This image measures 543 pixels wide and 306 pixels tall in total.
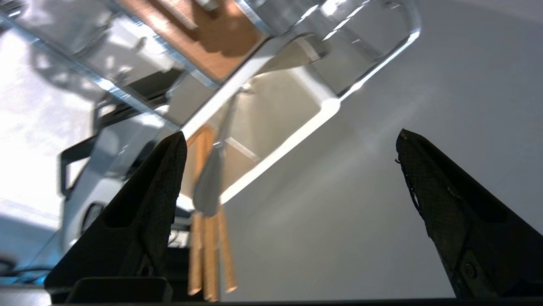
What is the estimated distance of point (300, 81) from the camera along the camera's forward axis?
0.210m

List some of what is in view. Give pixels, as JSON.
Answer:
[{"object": "fork", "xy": [211, 178]}, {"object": "white cup", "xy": [278, 118]}]
